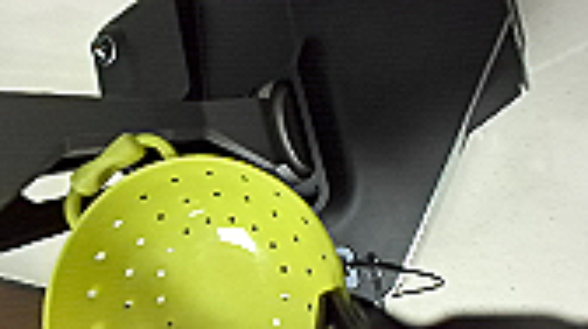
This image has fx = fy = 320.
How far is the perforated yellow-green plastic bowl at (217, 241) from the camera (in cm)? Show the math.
Physical size ~ 12.3 cm
Endpoints: (71, 241), (327, 241)
Apparent size = 327 - 71 = 256 px
Distance from the camera = focal length * physical size / apparent size = 320 * 12.3 / 256 = 15.4 cm
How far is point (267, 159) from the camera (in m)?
0.340
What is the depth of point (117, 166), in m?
0.182
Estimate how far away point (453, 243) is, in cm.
64.5
